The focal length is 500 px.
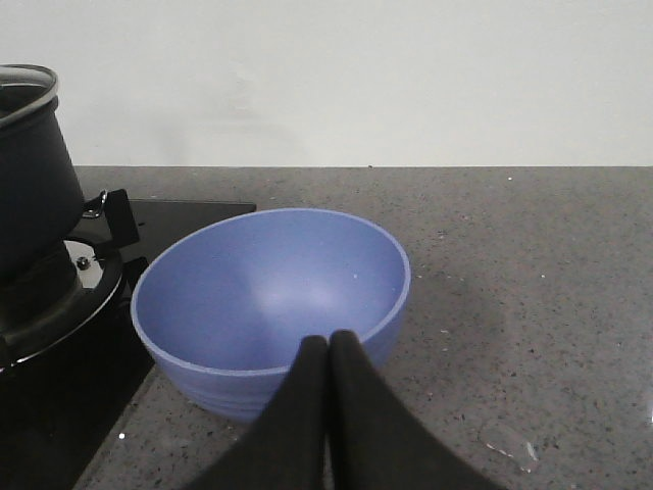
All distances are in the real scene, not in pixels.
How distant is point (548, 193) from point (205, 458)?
0.38 metres

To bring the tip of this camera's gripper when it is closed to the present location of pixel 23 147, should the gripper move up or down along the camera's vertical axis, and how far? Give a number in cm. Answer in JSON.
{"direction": "up", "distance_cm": 8.3}

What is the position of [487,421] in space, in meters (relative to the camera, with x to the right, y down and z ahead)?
(0.083, 0.098, 0.266)

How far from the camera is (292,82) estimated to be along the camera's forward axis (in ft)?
1.78

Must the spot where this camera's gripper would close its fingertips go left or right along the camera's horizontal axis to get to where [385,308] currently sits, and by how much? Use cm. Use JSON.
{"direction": "right", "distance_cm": 3.1}

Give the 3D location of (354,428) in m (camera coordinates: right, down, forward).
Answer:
(0.004, 0.029, 0.075)

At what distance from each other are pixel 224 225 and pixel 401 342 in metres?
0.14

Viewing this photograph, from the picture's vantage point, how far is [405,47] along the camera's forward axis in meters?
0.51

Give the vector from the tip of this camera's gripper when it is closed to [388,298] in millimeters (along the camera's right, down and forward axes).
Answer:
(33, 5, 171)

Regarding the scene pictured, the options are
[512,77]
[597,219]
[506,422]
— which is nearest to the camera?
[506,422]

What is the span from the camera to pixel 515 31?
480 mm

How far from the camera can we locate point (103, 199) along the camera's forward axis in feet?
1.28

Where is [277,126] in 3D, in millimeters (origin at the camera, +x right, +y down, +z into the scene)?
(-62, -125, 575)

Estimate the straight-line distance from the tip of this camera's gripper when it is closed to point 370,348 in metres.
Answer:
0.11

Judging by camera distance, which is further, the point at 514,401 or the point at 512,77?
the point at 512,77

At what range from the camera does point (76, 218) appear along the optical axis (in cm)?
35.3

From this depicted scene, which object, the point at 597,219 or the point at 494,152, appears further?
the point at 494,152

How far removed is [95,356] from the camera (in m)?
0.33

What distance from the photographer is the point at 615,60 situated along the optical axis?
477mm

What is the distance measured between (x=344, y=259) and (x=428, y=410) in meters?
0.10

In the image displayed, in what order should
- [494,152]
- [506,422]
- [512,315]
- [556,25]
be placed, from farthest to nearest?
1. [494,152]
2. [556,25]
3. [512,315]
4. [506,422]

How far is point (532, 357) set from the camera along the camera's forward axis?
0.990 feet

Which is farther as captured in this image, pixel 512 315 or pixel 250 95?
pixel 250 95

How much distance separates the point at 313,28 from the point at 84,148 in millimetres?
336

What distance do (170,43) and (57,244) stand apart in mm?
292

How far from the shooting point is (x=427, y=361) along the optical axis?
0.30 m

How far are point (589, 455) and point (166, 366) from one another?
0.21 m
